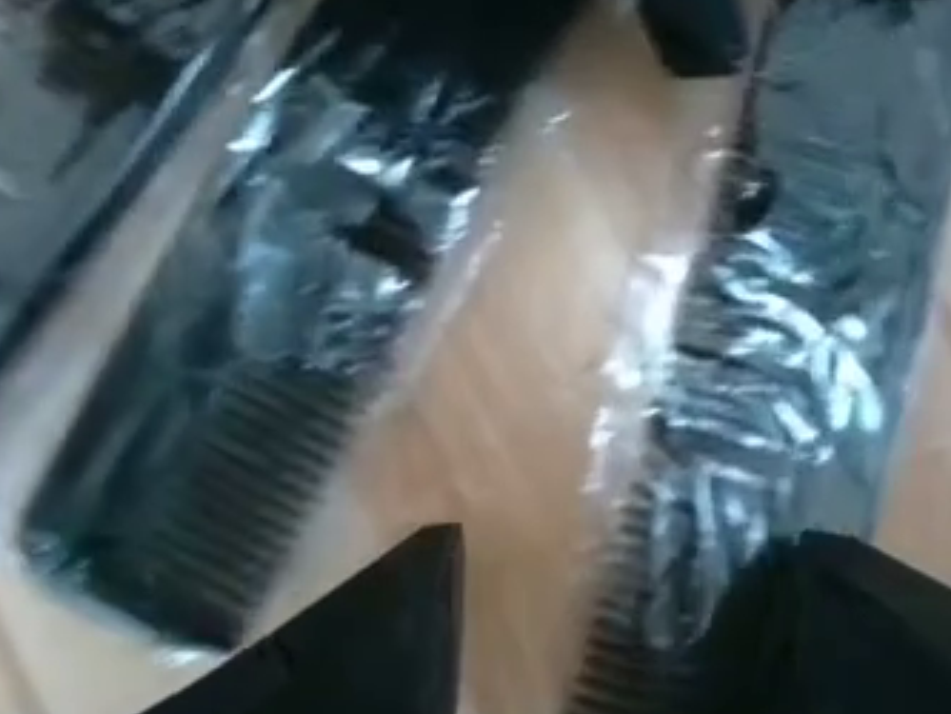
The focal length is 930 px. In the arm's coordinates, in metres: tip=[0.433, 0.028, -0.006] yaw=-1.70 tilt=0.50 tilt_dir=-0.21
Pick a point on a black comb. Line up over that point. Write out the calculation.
Black comb: pixel (809, 292)
Where the gripper would land: (628, 557)
Offset right in the image ≈ 0.023 m
Offset up in the image ≈ 0.033 m
Image right, in the arm's axes = (cos(yaw), sin(yaw)) = (cos(-1.70), sin(-1.70)) = (-0.129, -0.992)
Image up, in the arm's axes = (-sin(yaw), cos(yaw)) = (0.992, -0.129)
Move = offset right × image right + offset up × image up = 0.023 × (-0.129, -0.992) + 0.033 × (0.992, -0.129) = (0.030, -0.027) m
New position = tip + move = (0.433, 0.028) + (0.030, -0.027) = (0.463, 0.001) m
Length of the move = √(0.030² + (-0.027)²) = 0.040 m
Lined up already (within 0.02 m)? 0.040 ≥ 0.02, so no
